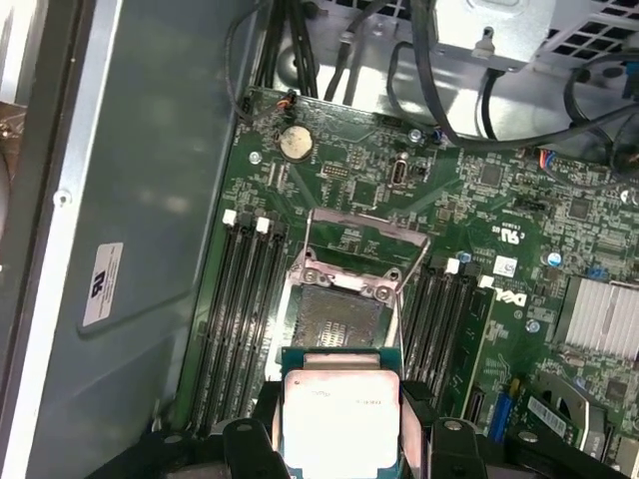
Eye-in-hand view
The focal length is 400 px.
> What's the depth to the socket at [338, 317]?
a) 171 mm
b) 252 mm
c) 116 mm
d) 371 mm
b
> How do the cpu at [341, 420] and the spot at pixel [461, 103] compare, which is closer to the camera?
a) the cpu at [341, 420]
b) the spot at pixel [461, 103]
a
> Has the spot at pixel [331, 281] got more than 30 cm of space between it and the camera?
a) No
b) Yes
a
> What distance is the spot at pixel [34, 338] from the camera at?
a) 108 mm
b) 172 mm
a
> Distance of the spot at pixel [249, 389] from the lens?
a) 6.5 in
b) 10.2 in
b
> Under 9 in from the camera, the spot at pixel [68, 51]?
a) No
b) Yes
b
